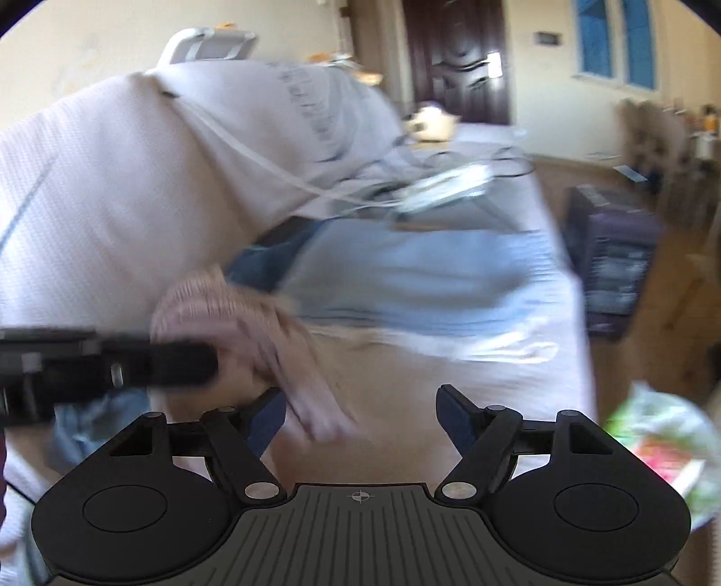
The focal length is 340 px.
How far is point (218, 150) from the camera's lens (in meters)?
0.619

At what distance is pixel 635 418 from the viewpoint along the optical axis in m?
0.367

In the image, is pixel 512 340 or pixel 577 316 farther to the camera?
pixel 577 316

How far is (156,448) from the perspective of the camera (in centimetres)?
6.4

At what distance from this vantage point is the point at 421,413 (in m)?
0.334

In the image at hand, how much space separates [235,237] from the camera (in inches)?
24.49

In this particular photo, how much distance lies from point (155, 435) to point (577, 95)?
11.842ft

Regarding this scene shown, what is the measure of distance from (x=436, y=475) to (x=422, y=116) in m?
1.556

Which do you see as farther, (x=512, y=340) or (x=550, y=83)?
(x=550, y=83)

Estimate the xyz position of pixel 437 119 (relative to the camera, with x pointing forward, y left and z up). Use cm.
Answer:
(136.9, -35.0, 90.7)

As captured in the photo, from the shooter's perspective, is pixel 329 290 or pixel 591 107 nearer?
pixel 329 290

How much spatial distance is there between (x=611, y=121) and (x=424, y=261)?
10.980ft

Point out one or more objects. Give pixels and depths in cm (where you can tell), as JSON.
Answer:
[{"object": "bed", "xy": [518, 383], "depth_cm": 33.4}, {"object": "big pale quilted cover", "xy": [135, 180], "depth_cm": 44.1}, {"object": "dark case", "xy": [613, 262], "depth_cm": 71.3}, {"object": "plastic bag", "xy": [663, 451]}, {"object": "pink garment", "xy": [235, 311]}]

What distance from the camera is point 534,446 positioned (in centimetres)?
8.0

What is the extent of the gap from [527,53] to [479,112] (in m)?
0.869

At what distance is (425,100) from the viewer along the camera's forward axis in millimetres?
2947

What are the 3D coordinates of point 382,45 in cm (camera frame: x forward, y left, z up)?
(211.2, -16.0, 217.6)

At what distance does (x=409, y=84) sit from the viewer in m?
2.818
